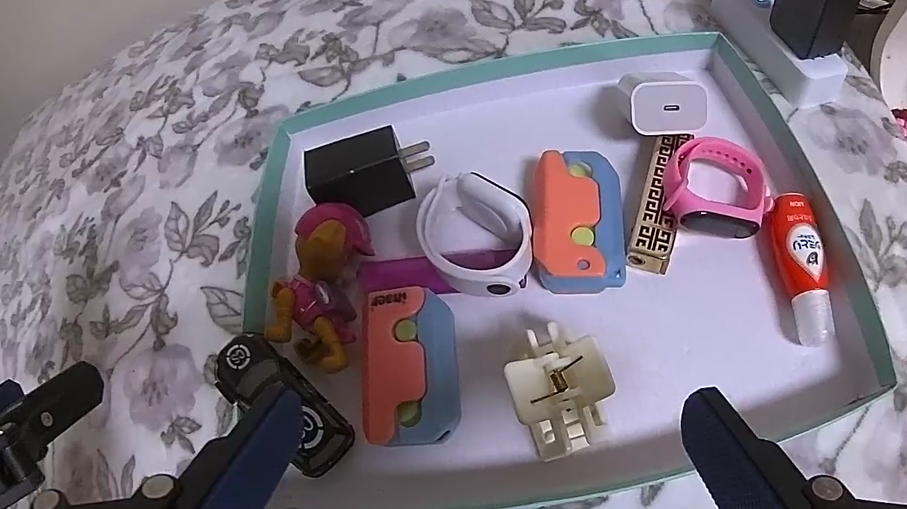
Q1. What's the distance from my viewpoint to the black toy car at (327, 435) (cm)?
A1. 17.9

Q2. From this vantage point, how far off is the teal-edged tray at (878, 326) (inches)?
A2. 6.0

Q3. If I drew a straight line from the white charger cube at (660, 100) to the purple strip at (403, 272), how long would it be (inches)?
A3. 6.1

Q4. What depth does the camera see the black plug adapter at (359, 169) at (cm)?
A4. 22.3

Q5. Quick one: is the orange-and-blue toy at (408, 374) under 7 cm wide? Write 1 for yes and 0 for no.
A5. 1

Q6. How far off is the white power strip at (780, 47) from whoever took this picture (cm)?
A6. 23.8

